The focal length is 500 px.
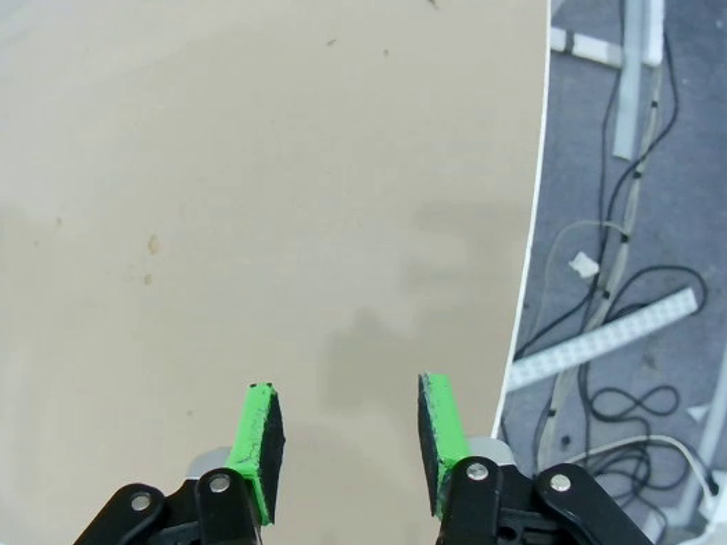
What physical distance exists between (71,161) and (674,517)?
1.599 metres

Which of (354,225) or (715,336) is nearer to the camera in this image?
(354,225)

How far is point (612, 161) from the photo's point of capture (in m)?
1.115

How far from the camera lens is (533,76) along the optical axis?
0.901ft

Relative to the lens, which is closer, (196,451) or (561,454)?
(196,451)

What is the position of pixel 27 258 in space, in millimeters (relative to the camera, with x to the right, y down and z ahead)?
(-238, -12, 302)

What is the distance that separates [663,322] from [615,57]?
683mm

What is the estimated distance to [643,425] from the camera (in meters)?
1.139

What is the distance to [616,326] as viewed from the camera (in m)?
1.134

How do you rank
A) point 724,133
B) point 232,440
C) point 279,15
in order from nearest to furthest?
1. point 279,15
2. point 232,440
3. point 724,133

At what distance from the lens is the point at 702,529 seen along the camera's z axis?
42.61 inches

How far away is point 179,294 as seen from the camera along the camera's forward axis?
11.66 inches

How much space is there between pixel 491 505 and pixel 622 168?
1231mm

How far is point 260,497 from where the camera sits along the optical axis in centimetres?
10.7

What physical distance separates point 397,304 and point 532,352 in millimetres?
961

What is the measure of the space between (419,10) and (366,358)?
0.696 ft

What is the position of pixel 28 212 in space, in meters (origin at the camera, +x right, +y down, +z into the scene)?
(-0.236, -0.045, 0.300)

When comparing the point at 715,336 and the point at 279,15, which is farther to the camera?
the point at 715,336

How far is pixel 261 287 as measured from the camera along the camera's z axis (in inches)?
11.52

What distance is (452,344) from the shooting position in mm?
288

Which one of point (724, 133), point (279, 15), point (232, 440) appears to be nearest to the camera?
point (279, 15)

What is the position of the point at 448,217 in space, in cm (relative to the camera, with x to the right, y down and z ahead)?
(4.9, -3.2, 28.3)

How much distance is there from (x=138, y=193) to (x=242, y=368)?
0.128 m
